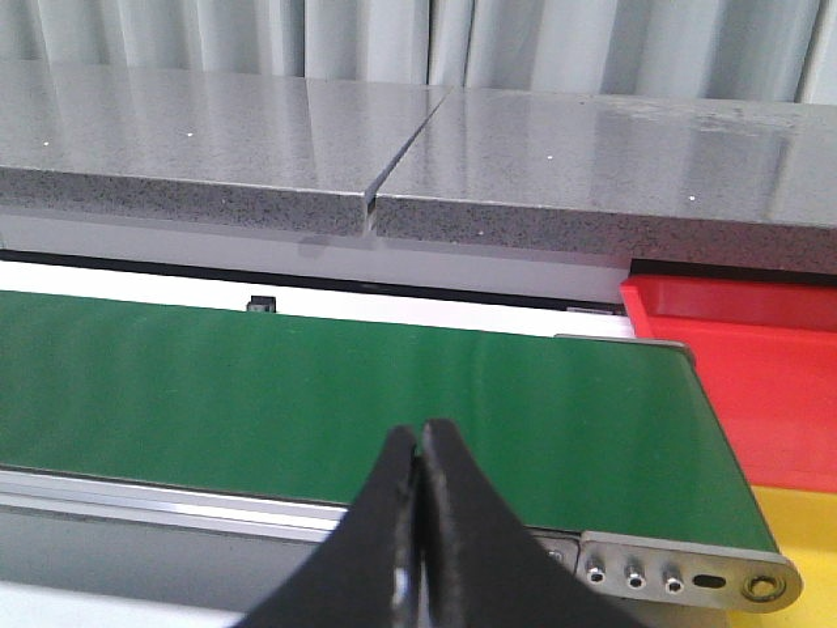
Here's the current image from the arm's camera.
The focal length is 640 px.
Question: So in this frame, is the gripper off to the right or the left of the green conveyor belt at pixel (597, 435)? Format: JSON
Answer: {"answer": "left"}

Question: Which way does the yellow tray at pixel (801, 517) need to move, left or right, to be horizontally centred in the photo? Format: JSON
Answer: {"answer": "left"}

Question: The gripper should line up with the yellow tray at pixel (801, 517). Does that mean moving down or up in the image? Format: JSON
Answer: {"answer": "down"}

